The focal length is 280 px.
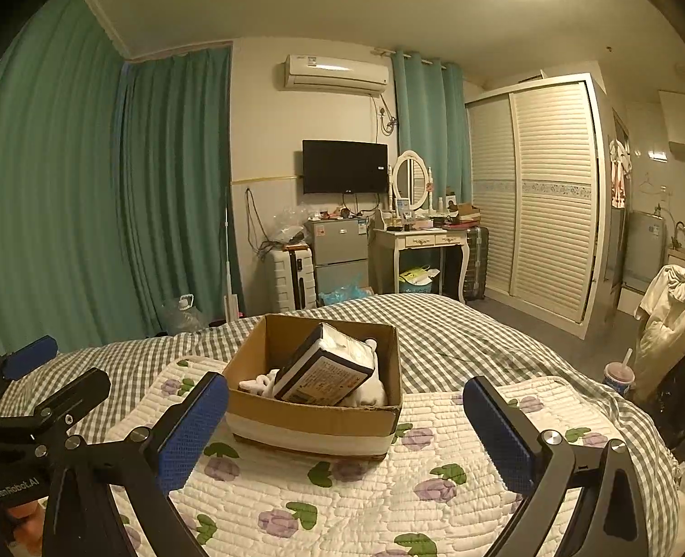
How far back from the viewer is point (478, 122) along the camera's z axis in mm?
2252

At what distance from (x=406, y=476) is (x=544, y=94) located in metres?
2.586

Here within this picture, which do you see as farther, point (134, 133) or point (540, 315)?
point (540, 315)

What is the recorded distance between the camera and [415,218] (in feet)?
7.345

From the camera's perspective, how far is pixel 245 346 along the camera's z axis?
38.1cm

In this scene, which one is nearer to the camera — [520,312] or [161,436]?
[161,436]

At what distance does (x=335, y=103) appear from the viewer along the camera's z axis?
202.8cm

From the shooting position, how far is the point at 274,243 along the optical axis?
1.962 meters

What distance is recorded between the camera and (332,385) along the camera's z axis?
0.322 metres

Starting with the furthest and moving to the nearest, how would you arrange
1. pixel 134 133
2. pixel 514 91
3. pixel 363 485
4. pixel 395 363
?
pixel 514 91 > pixel 134 133 > pixel 395 363 > pixel 363 485

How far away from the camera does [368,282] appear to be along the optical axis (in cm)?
207.2

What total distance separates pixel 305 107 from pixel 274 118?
270 millimetres

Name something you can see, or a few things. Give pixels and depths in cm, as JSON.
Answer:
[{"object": "pack", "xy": [325, 371], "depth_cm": 31.0}]

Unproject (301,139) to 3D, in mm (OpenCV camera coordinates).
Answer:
(-325, -1106, 2019)

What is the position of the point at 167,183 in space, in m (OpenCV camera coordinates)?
(-1.332, -0.740, 1.750)

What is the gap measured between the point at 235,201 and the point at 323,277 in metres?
0.899

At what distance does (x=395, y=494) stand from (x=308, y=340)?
0.712 ft

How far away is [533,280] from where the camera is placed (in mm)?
1973
